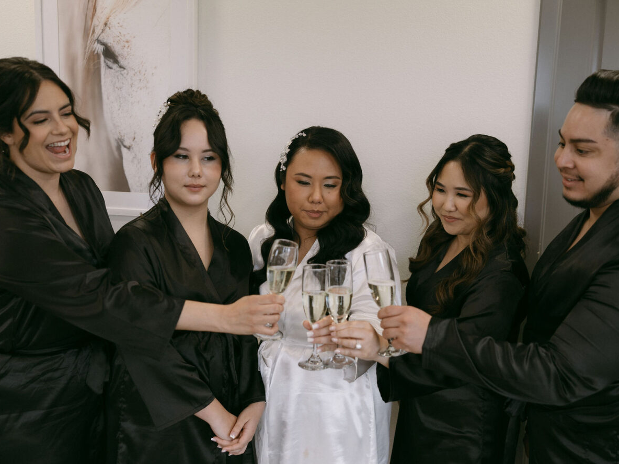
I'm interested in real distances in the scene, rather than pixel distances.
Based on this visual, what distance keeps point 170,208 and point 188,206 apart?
0.19 ft

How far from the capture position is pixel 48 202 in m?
1.76

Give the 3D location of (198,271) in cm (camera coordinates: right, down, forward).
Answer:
(-35, 13, 176)

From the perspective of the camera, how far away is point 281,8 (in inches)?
89.7

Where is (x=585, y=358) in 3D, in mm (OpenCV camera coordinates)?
(680, 311, 1297)

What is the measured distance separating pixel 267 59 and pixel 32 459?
1.70 meters

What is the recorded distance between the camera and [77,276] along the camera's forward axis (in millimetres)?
1579

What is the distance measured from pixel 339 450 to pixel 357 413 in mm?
132

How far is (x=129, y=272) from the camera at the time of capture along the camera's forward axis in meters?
1.67

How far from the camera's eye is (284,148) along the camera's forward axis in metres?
2.33

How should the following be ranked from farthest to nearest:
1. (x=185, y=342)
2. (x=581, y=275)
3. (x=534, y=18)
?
(x=534, y=18), (x=185, y=342), (x=581, y=275)

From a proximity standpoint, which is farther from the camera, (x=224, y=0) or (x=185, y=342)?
(x=224, y=0)

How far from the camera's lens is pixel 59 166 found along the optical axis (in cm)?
173

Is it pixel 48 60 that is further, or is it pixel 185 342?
pixel 48 60

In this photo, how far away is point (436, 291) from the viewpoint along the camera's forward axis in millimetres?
1846

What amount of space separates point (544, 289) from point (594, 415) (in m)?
0.37

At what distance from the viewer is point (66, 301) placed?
5.16 ft

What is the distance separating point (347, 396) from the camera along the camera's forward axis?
1.81 meters

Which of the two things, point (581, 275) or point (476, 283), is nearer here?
point (581, 275)

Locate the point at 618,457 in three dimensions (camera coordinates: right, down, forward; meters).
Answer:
(0.85, 0.62, 1.44)

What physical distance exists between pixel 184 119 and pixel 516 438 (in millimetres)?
1515

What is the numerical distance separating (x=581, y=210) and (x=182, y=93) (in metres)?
1.56

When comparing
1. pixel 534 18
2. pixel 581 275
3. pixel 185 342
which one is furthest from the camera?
pixel 534 18
